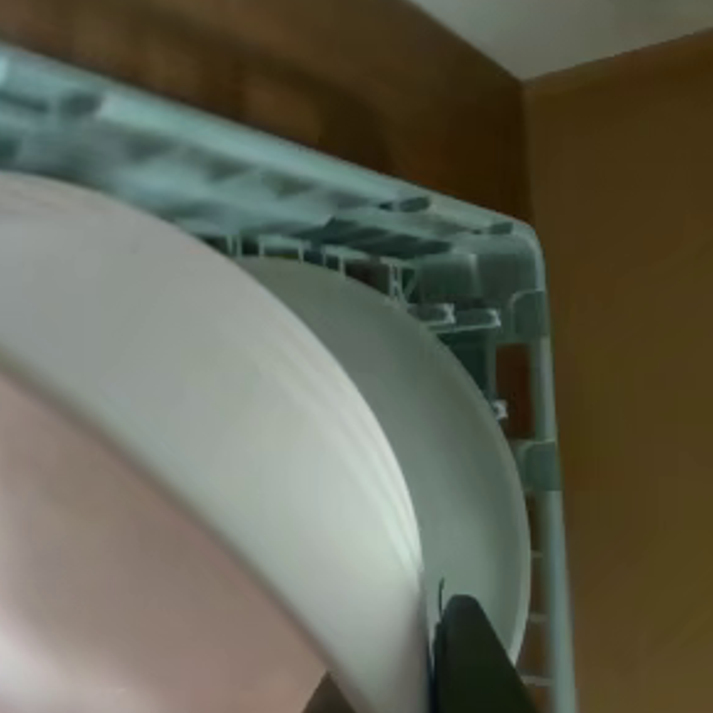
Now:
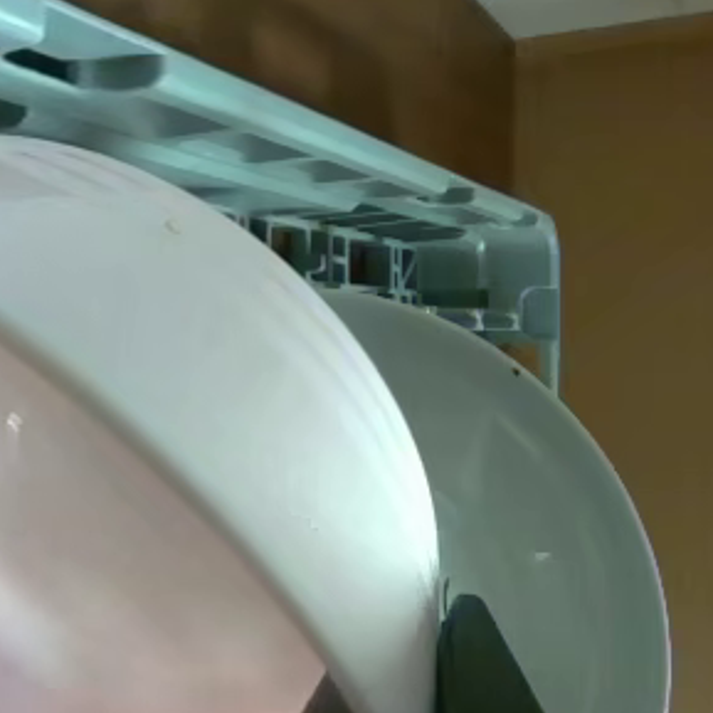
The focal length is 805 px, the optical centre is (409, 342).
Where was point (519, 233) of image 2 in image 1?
[500, 242]
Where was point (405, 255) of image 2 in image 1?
[405, 272]
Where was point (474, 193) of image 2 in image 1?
[431, 200]
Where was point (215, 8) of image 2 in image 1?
[209, 71]
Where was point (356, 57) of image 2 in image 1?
[348, 105]
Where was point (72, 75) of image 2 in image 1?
[47, 111]
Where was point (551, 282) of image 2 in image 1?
[537, 285]
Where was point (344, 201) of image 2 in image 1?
[311, 214]
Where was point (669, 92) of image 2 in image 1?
[664, 112]
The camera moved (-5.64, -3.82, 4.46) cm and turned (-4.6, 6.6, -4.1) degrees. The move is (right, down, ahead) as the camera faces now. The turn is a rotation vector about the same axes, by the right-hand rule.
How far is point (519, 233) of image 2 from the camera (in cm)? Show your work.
Same point in image 1: (500, 242)
Lens distortion: small
With the camera's turn undone = (500, 242) rotated by (4.6, -6.6, 4.1) degrees = (417, 180)
Parallax in x = 417 - 519 = -102 px
Pixels from centre = 417 - 409 = 8 px
Depth = (focal length * move right - pixels from centre * move ahead) / parallax = (805 * (-5.64) - 8 * 4.46) / (-102) = (-4540.2 - 35.68) / (-102) = -4575.88 / (-102) = 44.9 cm
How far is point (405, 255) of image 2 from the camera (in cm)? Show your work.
Same point in image 1: (405, 272)
Lens distortion: small
With the camera's turn undone = (405, 272) rotated by (4.6, -6.6, 4.1) degrees = (319, 202)
Parallax in x = 319 - 405 = -86 px
Pixels from centre = 319 - 409 = -90 px
Depth = (focal length * move right - pixels from centre * move ahead) / parallax = (805 * (-5.64) - (-90) * 4.46) / (-86) = (-4540.2 - (-401.4)) / (-86) = -4138.8 / (-86) = 48.1 cm
